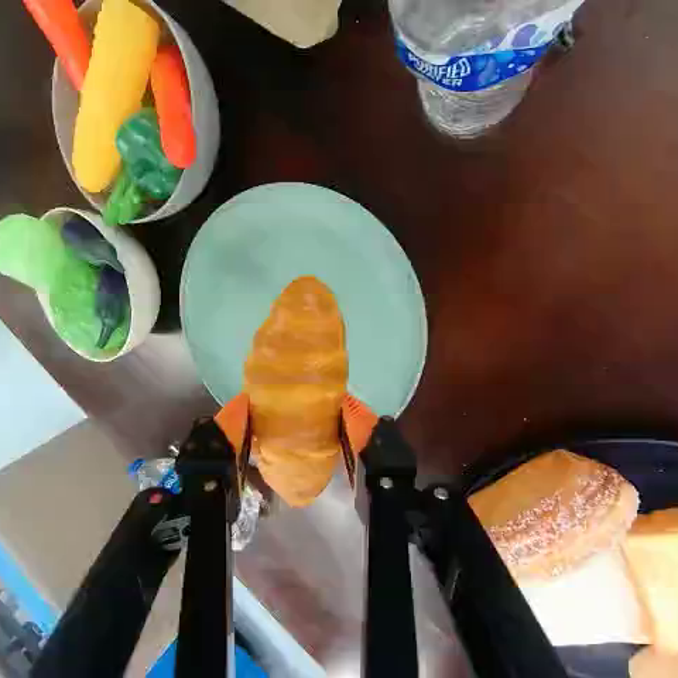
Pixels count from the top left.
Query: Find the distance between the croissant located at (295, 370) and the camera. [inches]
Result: 6.4 in
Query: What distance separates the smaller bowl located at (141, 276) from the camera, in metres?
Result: 0.344 m
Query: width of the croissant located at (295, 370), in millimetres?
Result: 50 mm
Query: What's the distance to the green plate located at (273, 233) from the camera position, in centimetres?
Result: 30.4 cm
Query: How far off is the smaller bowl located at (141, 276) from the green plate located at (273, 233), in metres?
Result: 0.146 m
